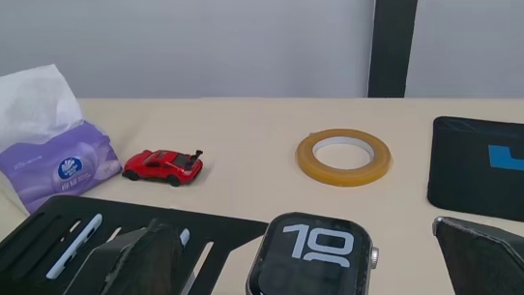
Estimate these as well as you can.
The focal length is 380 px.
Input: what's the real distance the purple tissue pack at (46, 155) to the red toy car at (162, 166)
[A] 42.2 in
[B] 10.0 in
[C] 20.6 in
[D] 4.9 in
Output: [D]
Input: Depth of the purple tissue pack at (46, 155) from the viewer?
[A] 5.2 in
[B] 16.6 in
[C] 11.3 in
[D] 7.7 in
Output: [B]
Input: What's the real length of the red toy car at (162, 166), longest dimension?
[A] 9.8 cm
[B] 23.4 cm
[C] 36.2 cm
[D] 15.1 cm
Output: [A]
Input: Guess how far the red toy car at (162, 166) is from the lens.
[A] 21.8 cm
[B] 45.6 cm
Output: [B]
